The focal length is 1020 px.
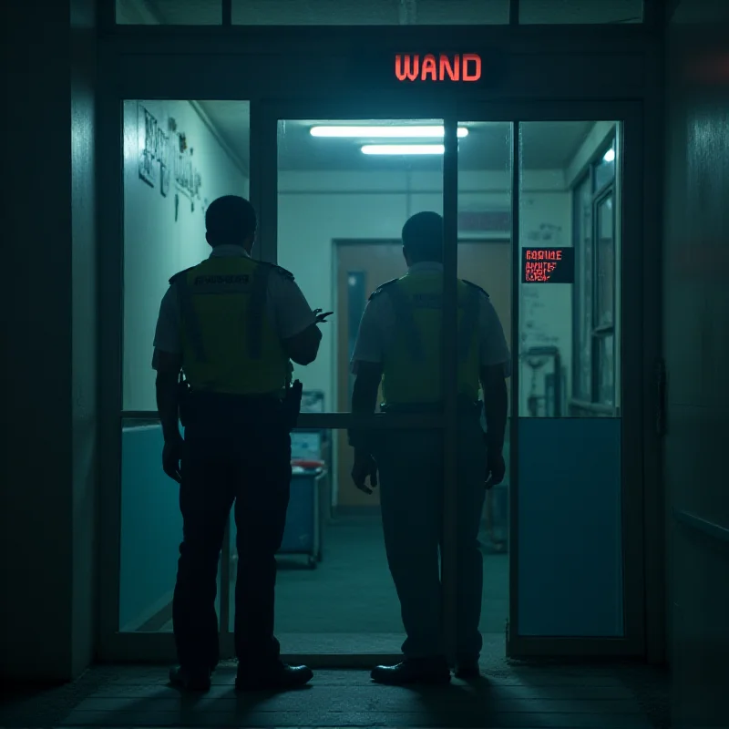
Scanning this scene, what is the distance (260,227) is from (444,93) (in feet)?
2.82

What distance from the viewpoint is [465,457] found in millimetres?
3750

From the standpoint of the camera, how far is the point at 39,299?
354 centimetres

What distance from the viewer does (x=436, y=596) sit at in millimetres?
3635

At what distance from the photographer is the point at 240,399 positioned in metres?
3.30

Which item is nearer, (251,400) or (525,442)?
(251,400)

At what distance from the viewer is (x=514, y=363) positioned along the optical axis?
391cm

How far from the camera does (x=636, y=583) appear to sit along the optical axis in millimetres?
3863

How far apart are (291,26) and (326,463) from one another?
2946 millimetres

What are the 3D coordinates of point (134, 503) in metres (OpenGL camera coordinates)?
(-0.89, -0.54, -3.94)

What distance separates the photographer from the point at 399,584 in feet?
12.0

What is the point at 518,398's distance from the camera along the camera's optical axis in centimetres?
388

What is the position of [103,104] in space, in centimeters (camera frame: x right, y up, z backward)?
(-99, 99, -386)

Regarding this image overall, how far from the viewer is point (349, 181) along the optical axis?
6098 millimetres

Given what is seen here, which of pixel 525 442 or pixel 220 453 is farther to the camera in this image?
pixel 525 442

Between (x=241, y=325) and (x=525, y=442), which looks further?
(x=525, y=442)

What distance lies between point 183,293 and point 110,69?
1.09 m

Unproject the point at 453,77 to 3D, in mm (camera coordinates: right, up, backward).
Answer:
(333, 1075, -3820)

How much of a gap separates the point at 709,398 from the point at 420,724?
1332mm

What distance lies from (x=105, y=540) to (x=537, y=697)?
168 cm

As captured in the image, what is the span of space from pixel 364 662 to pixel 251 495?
957 millimetres
